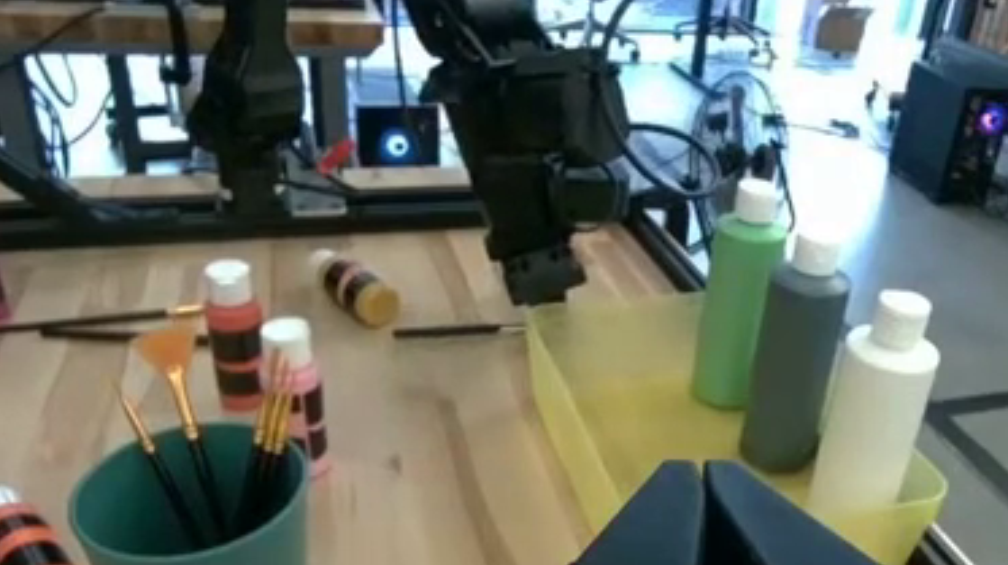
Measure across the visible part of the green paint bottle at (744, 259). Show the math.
True size ≈ 16.4 cm
Opposite edges: (710, 402), (764, 182)
Size in pixels = √((764 − 710)² + (402 − 182)²) = 227 px
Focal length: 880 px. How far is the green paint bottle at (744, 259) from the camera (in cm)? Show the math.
Depth = focal length × true size / size in pixels = 880 × 16.4 / 227 = 63.6 cm
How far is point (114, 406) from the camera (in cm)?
58.2
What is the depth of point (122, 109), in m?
2.672
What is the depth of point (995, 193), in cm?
366.3
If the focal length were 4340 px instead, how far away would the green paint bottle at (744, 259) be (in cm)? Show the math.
Depth = focal length × true size / size in pixels = 4340 × 16.4 / 227 = 313.6 cm
